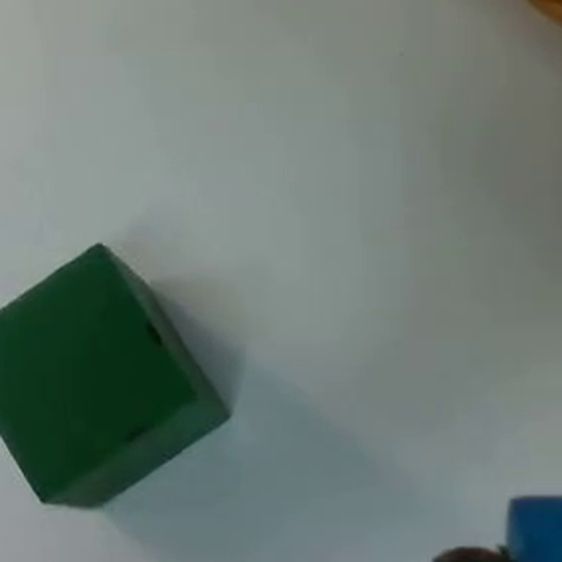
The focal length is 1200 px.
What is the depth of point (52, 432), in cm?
30.6
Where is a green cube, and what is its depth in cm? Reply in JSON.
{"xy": [86, 380], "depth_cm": 30.8}
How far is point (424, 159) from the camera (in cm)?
35.9
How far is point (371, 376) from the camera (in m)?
0.348
